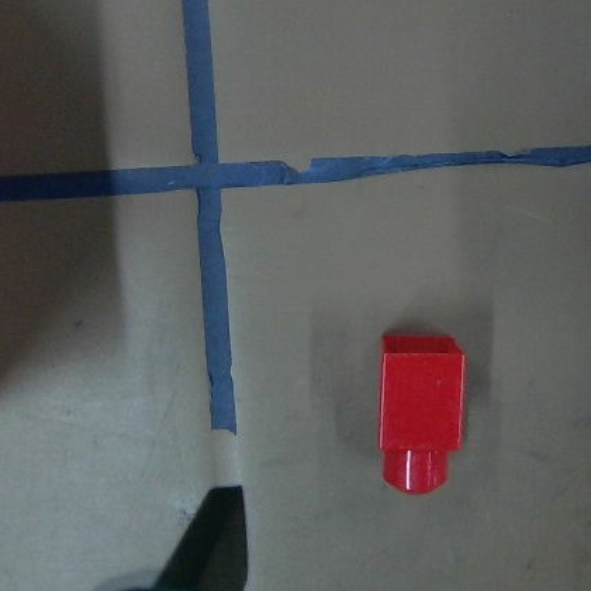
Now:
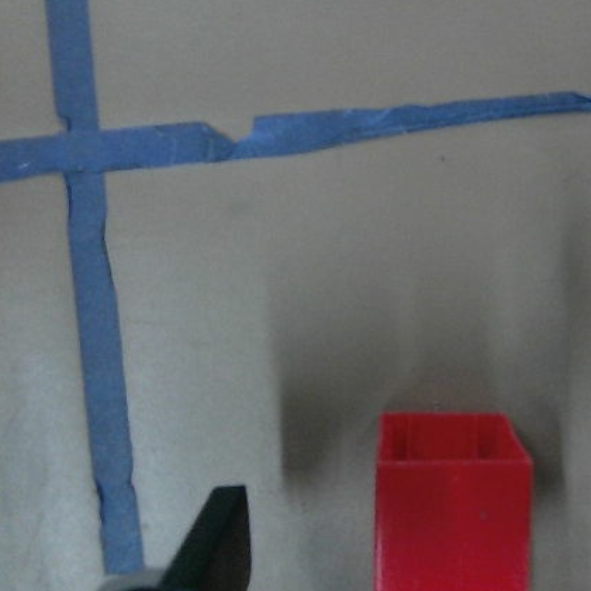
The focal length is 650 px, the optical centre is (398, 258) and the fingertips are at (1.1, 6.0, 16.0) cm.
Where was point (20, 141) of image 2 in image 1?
[169, 168]
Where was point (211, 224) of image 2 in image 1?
[284, 221]
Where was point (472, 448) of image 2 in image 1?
[434, 350]
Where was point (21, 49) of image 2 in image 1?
[172, 112]
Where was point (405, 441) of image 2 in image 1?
[396, 349]
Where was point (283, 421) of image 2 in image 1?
[323, 338]
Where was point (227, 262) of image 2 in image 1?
[292, 244]
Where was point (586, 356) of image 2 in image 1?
[502, 303]
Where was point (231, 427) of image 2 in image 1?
[292, 340]
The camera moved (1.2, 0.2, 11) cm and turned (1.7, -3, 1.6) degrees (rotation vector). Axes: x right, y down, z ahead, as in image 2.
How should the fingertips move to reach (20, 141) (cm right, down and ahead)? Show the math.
Same point in image 1: (169, 168)
Lens distortion: small
With the camera's turn undone = (169, 168) rotated by (-1.7, 3, -1.6) degrees = (205, 195)
Parallax in x = 205 - 20 = 185 px
Pixels from centre = 205 - 398 = -193 px
Depth = (focal length · move right - pixels from centre · move ahead) / parallax = (650 · 1.2 - (-193) · 11) / 185 = (780 - (-2123)) / 185 = 2903 / 185 = 15.7 cm
Right of the camera = (x - centre x) · depth / focal length = (20 - 398) · 15.7 / 650 = -9.1 cm
Down from the camera = (y - centre y) · depth / focal length = (141 - 258) · 15.7 / 650 = -2.8 cm
From the fingertips = (right, down, depth) - fingertips = (-9.1, -2.8, 15.7) - (1.1, 6.0, 16.0) = (-10.2, -8.8, -0.3) cm
Is that point where the fingertips would close? no
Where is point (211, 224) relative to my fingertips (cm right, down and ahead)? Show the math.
Same point in image 1: (284, 221)
Lens distortion: small
With the camera's turn undone = (284, 221) rotated by (-1.7, 3, -1.6) degrees = (318, 243)
Parallax in x = 318 - 211 = 107 px
Pixels from centre = 318 - 398 = -80 px
Depth = (focal length · move right - pixels from centre · move ahead) / parallax = (650 · 1.2 - (-80) · 11) / 107 = (780 - (-880)) / 107 = 1660 / 107 = 15.5 cm
Right of the camera = (x - centre x) · depth / focal length = (211 - 398) · 15.5 / 650 = -4.5 cm
Down from the camera = (y - centre y) · depth / focal length = (224 - 258) · 15.5 / 650 = -0.8 cm
From the fingertips = (right, down, depth) - fingertips = (-4.5, -0.8, 15.5) - (1.1, 6.0, 16.0) = (-5.6, -6.8, -0.5) cm
Is that point where the fingertips would close? no
